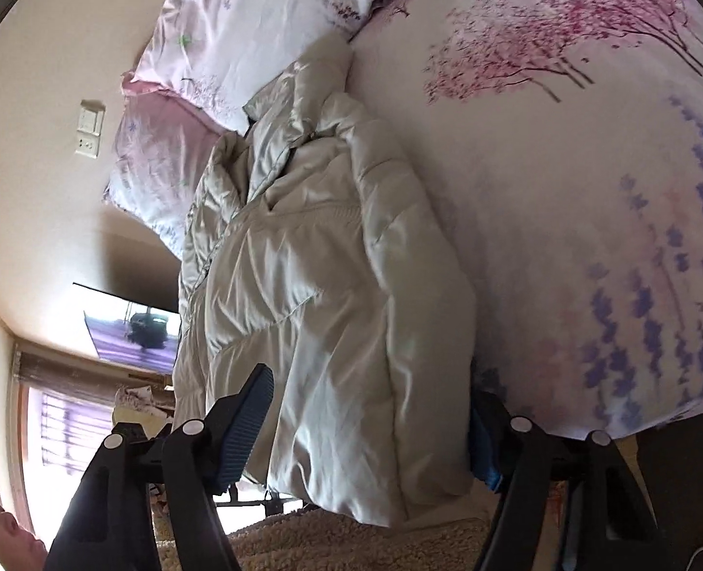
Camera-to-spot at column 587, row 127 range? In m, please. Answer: 0.082
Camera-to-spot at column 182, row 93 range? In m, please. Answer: 0.402
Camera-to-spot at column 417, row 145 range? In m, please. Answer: 0.182
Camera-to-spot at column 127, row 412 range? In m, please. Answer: 0.697
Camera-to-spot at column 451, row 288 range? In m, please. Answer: 0.099
